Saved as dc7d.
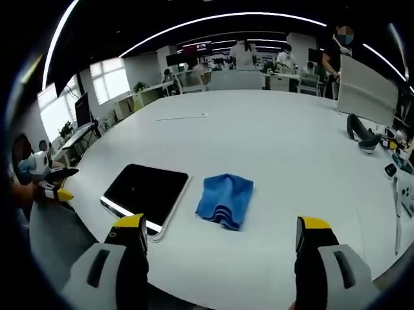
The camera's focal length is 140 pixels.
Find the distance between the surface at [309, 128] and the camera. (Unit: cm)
41.4
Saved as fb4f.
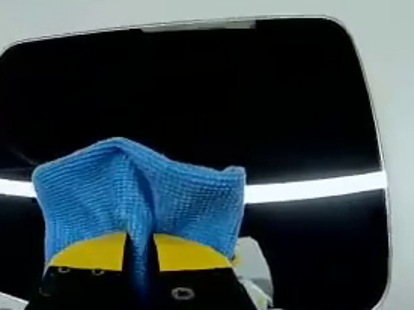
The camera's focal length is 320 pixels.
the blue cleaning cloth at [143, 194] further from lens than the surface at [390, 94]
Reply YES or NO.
NO
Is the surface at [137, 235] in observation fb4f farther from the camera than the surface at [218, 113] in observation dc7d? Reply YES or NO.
NO
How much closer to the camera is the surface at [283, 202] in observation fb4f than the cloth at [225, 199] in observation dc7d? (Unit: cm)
6.3
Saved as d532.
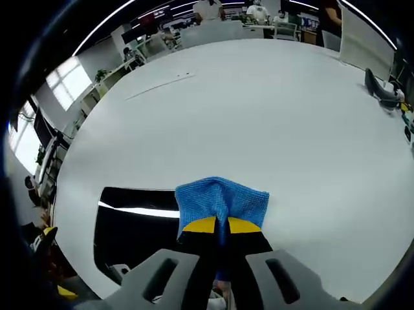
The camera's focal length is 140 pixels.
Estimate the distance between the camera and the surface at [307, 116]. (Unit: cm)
18.6
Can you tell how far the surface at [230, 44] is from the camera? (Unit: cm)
56.3
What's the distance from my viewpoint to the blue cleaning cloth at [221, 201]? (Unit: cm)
11.4
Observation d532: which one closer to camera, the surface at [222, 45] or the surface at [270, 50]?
surface at [270, 50]
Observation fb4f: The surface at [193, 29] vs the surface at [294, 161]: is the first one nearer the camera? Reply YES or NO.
NO
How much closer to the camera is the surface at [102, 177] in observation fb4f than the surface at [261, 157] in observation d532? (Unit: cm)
4.3
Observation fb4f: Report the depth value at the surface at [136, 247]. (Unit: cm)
11.0
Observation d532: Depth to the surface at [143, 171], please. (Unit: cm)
19.1
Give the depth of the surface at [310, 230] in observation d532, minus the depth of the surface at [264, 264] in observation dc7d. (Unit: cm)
-3.6
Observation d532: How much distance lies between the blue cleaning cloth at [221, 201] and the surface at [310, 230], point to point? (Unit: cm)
10.6
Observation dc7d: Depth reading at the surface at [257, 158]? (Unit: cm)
32.3
